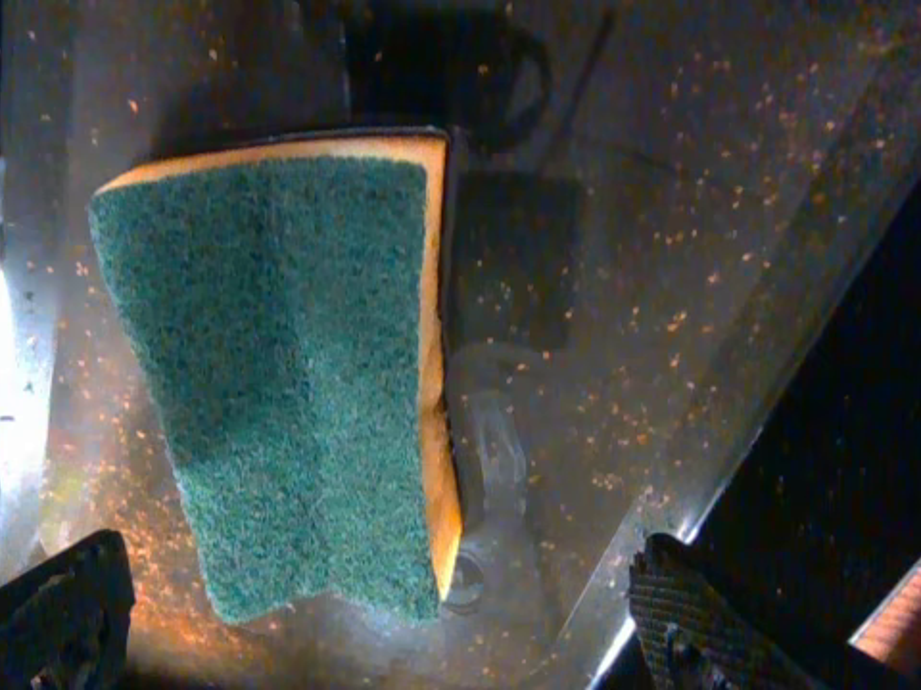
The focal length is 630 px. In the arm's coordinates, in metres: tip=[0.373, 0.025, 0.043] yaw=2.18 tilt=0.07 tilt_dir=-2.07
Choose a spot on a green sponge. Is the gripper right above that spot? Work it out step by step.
Green sponge: pixel (258, 246)
Where the gripper would land: (379, 486)
Offset right in the picture ~ -0.019 m
Offset up in the picture ~ 0.044 m
Picture right, in the arm's axes = (cos(yaw), sin(yaw)) = (cos(2.18), sin(2.18)) = (-0.572, 0.820)
Picture up, in the arm's axes = (-sin(yaw), cos(yaw)) = (-0.820, -0.572)
Move = offset right * picture right + offset up * picture up = -0.019 * (-0.572, 0.820) + 0.044 * (-0.820, -0.572) = (-0.025, -0.041) m
New position = tip + move = (0.373, 0.025) + (-0.025, -0.041) = (0.348, -0.016) m
Length of the move = sqrt((-0.025)**2 + (-0.041)**2) = 0.048 m
Lined up (within 0.02 m)? 0.048 >= 0.02, so no
